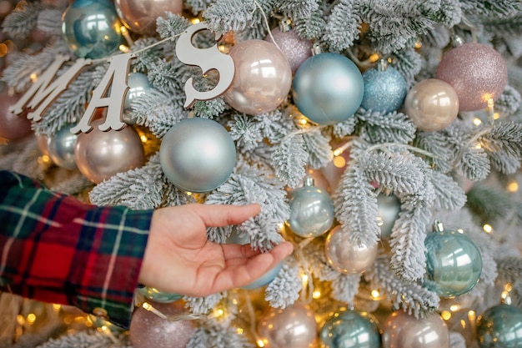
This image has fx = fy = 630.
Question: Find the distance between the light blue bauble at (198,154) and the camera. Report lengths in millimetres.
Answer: 656mm.

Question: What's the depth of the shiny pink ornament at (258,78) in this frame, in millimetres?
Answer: 672mm.

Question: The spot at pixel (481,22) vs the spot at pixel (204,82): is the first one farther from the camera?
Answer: Yes.

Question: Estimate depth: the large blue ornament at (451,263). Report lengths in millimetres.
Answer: 736mm.

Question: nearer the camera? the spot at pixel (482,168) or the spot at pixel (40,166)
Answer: The spot at pixel (482,168).

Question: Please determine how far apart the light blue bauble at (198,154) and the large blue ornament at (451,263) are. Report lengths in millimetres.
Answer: 322mm.

